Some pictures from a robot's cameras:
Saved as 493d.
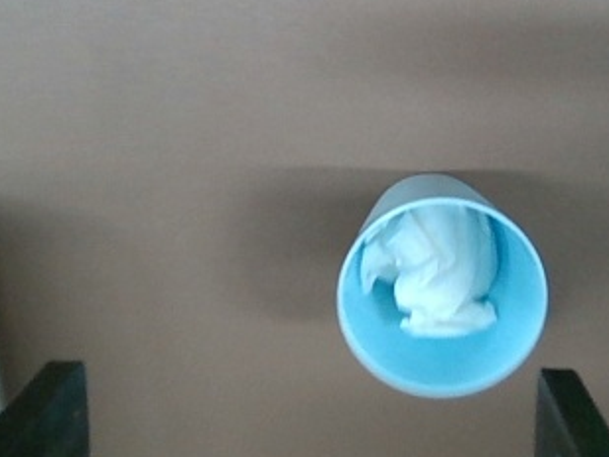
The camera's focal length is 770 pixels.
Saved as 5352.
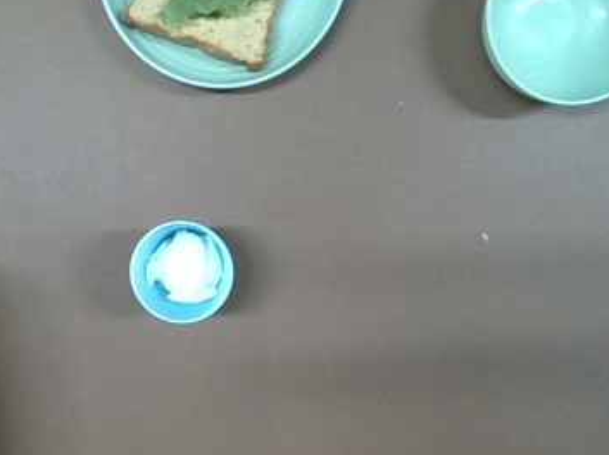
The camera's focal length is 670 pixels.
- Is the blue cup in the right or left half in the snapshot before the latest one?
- right
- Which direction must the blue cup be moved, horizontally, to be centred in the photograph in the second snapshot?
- right
